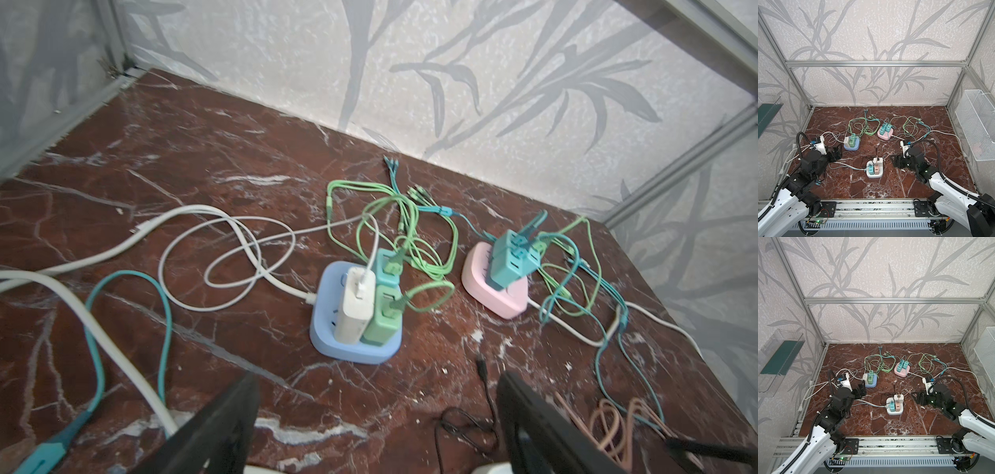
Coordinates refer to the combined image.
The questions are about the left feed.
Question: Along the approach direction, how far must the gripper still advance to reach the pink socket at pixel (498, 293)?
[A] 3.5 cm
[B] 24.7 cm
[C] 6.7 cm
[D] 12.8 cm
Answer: [B] 24.7 cm

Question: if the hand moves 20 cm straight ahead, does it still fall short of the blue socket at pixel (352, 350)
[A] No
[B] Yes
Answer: [A] No

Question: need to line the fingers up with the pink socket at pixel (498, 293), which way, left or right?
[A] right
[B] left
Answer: [A] right

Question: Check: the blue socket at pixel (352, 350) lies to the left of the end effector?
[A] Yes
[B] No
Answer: [A] Yes

